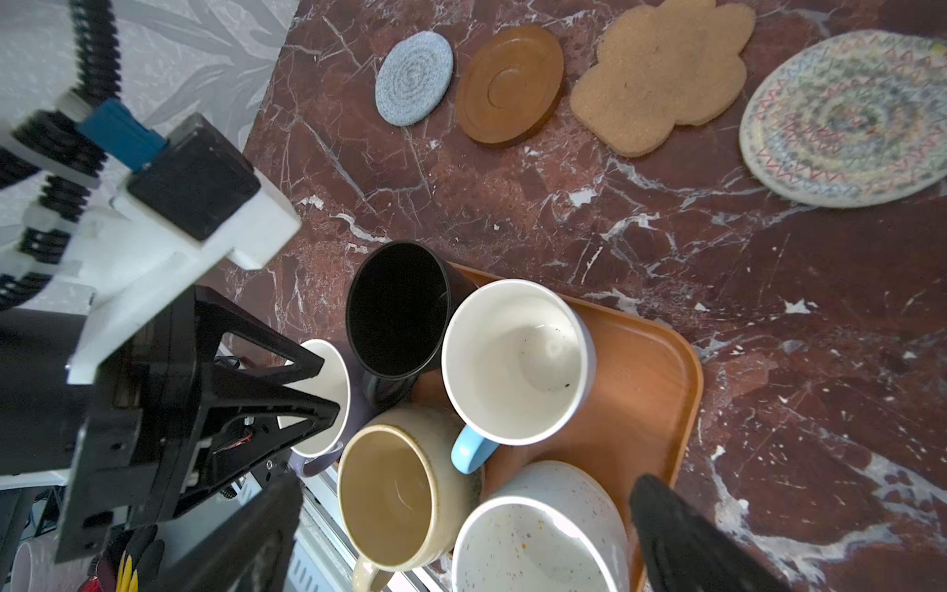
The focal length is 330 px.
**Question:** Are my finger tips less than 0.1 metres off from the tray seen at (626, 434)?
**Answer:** Nope

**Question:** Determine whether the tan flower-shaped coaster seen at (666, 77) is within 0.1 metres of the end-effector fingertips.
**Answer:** Nope

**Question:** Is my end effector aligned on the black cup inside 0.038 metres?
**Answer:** Nope

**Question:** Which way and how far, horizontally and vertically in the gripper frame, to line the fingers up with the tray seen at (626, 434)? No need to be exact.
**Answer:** The sideways and vertical offset from the gripper's axis to the tray seen at (626, 434) is 0.12 metres right and 0.10 metres down.

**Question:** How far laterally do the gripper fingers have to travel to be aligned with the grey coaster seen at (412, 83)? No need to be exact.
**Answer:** To line the gripper up with the grey coaster seen at (412, 83), it needs to move 0.05 metres left.

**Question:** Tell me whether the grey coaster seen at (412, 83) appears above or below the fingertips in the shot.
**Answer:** In the shot, the grey coaster seen at (412, 83) is above the fingertips.

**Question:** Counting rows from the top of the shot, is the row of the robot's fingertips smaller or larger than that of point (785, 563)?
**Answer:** The row number is smaller for the robot's fingertips.

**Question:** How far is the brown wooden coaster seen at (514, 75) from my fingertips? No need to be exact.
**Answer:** The straight-line distance between the gripper tips and the brown wooden coaster seen at (514, 75) is 0.34 metres.

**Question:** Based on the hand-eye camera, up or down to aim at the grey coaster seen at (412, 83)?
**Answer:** Going by the hand-eye camera, the hand must shift toward the grey coaster seen at (412, 83) up.

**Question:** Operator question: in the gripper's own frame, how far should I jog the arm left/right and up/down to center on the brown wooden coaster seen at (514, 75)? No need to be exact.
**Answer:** The alignment correction needed for the brown wooden coaster seen at (514, 75) in gripper coordinates is 0.06 metres right and 0.12 metres up.

